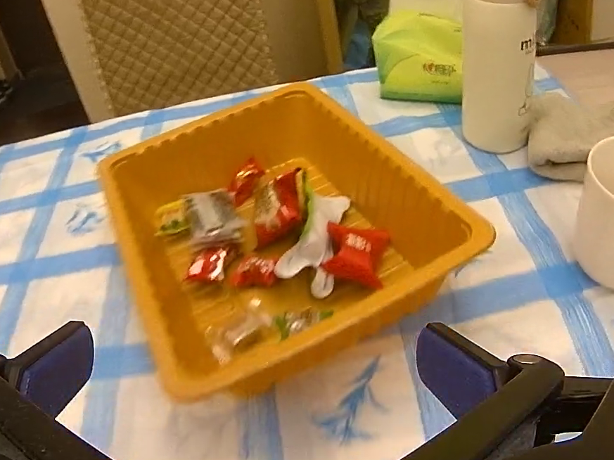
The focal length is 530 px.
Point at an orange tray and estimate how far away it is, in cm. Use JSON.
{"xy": [293, 126], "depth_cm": 51.2}
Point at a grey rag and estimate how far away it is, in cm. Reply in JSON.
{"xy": [567, 129], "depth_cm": 42.5}
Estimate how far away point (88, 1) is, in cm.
114.6
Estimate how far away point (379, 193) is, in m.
0.410
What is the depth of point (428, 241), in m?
0.360
